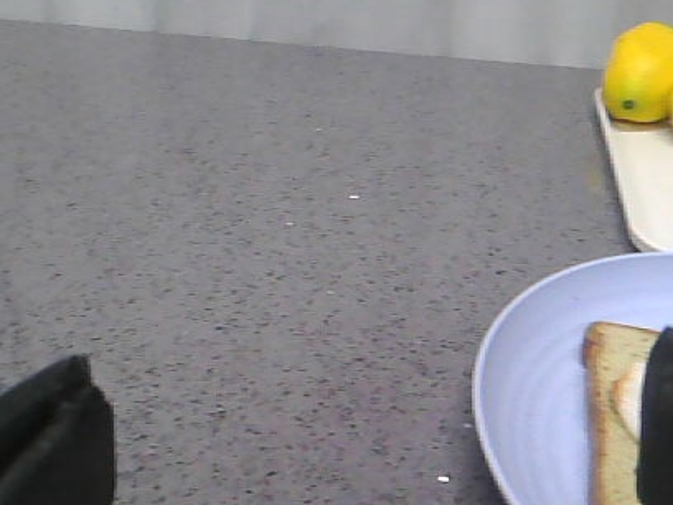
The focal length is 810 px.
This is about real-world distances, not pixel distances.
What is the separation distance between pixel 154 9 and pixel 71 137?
0.230m

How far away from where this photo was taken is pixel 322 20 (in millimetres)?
716

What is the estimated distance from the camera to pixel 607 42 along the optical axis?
68.7 centimetres

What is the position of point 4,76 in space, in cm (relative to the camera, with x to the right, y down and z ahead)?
(-25.4, -13.5, 64.7)

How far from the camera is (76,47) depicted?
0.712 m

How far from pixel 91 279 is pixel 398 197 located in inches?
7.16

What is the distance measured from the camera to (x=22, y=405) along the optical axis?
0.085m

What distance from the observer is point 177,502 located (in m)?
0.293

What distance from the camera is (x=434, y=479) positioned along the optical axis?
0.301 metres

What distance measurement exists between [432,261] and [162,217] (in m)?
0.156

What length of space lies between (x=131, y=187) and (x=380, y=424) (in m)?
0.245

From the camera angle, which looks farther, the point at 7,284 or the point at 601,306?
the point at 7,284

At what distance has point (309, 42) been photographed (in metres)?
0.728

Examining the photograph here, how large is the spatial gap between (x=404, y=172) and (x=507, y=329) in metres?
0.207

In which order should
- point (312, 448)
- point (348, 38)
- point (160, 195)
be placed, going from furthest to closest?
point (348, 38) → point (160, 195) → point (312, 448)

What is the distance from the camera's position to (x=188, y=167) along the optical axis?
0.520 metres

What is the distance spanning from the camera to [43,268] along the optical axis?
420 millimetres

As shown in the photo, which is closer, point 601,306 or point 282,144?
point 601,306

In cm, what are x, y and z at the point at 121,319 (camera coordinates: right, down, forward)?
(-9.9, 3.1, 38.4)

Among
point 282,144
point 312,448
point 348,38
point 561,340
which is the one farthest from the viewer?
point 348,38

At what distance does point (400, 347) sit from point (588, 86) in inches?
15.18

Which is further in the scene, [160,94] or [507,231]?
[160,94]

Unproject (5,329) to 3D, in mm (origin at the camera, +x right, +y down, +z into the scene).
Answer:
(-148, 34, 378)
